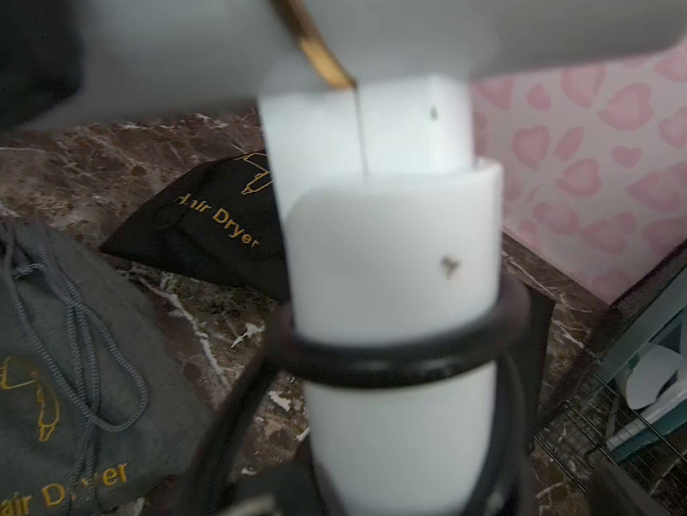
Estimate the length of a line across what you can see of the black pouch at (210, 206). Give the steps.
Real size ≈ 11.6 cm
Edges: (192, 276), (223, 160)
Size in the image = √((223 − 192)² + (276 − 160)²) = 120 px
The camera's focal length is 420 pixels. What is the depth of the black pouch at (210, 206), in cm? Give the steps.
Distance from the camera = focal length × real size ÷ size in the image = 420 × 11.6 ÷ 120 = 40.6 cm
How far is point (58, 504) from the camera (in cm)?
25.6
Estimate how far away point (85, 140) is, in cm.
48.9
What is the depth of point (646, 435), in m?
0.44
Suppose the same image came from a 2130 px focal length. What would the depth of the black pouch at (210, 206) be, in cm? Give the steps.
Distance from the camera = focal length × real size ÷ size in the image = 2130 × 11.6 ÷ 120 = 205.9 cm
